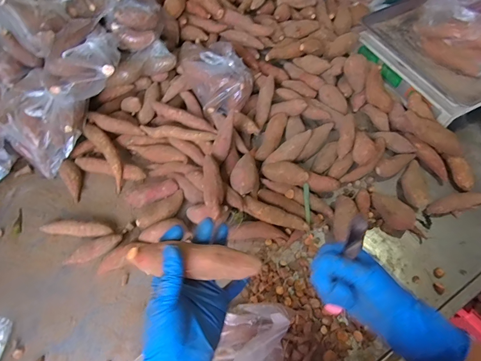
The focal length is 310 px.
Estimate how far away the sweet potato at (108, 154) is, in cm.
64.0
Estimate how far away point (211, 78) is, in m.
0.649
